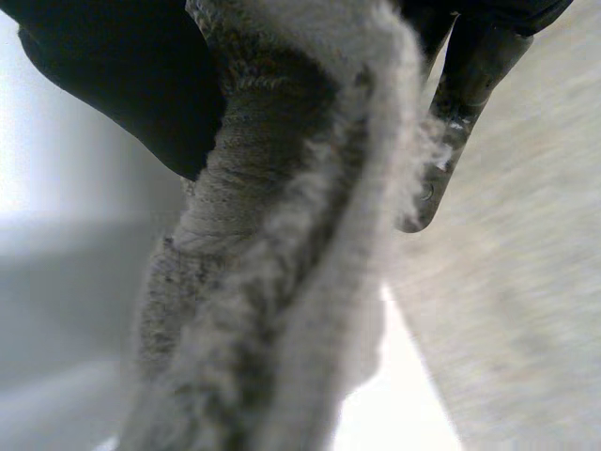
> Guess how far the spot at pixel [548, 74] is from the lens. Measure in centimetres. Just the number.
49.9
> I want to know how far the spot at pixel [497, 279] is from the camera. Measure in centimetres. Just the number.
52.6
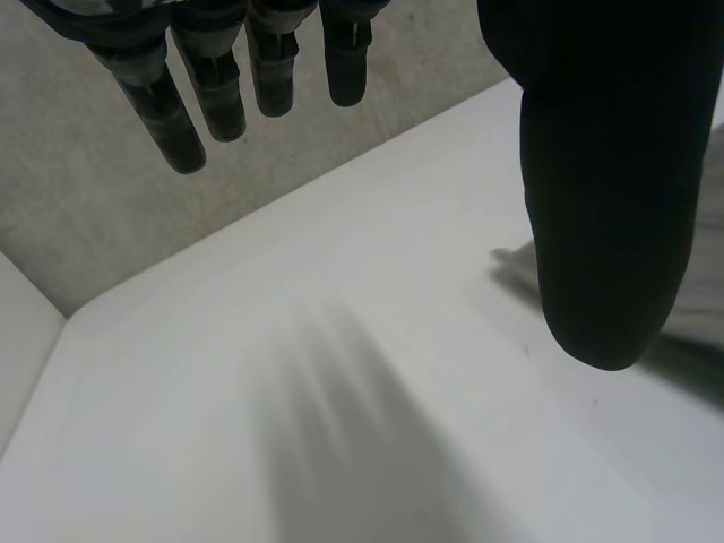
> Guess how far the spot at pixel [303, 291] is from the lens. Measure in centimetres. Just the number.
42.8
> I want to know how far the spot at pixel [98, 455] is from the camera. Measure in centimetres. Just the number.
33.8
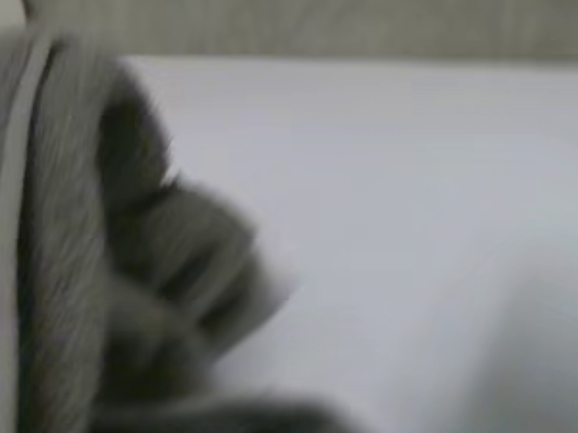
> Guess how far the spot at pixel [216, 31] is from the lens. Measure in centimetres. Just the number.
78.6
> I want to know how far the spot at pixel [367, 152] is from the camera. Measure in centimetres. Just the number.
52.7
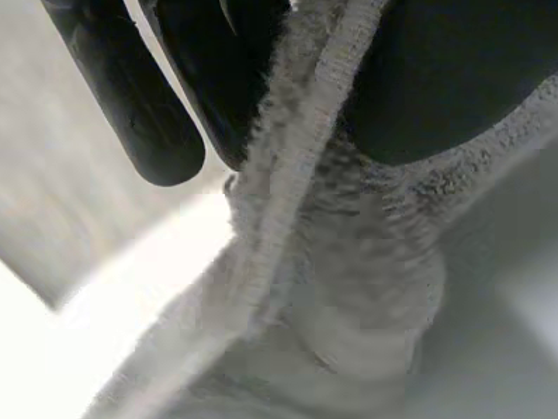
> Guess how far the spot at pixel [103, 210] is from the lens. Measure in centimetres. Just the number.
61.8
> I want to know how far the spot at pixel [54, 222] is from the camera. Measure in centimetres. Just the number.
61.7
